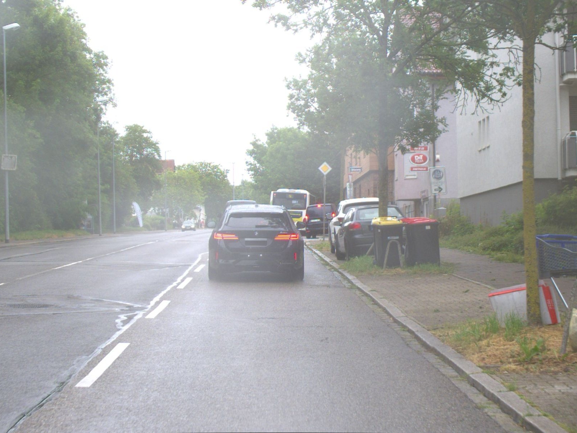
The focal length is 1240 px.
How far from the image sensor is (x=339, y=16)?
2883cm

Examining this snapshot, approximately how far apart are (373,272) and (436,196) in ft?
127

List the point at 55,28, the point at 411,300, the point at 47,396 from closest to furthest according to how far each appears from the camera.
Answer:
the point at 47,396, the point at 411,300, the point at 55,28

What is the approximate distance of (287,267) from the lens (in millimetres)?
23329

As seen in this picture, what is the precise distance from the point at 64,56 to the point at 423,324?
2448 inches

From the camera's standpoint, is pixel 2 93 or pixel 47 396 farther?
pixel 2 93

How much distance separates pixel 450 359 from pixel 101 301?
27.4 ft

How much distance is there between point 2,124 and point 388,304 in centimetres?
3818

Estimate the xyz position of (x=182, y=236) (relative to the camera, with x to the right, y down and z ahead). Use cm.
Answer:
(-201, 37, 2333)

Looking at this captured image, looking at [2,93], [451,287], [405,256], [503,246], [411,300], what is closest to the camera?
[411,300]

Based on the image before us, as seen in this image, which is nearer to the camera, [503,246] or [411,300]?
[411,300]

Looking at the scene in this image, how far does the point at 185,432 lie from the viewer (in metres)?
8.33

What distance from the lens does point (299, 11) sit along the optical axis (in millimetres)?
28240

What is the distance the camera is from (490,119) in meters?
42.1

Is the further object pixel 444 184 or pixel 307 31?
pixel 444 184

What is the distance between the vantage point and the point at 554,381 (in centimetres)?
1041

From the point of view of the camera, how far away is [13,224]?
67822mm

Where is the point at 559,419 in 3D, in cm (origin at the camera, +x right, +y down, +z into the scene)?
(191, 142, 876)

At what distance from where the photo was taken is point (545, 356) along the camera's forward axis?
1094cm

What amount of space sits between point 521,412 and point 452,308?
865cm

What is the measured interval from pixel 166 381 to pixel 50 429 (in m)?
2.35

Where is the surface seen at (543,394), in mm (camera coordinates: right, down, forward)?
(2028, 1406, 9873)

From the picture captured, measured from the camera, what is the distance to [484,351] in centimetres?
1202
